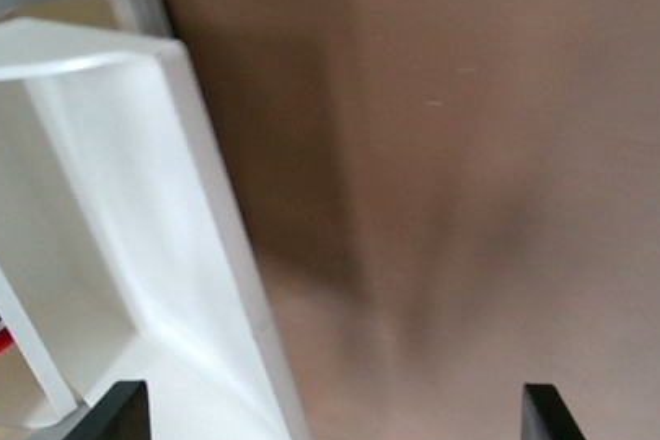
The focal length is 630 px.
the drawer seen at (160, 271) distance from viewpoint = 40.1 cm
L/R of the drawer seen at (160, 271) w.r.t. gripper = left
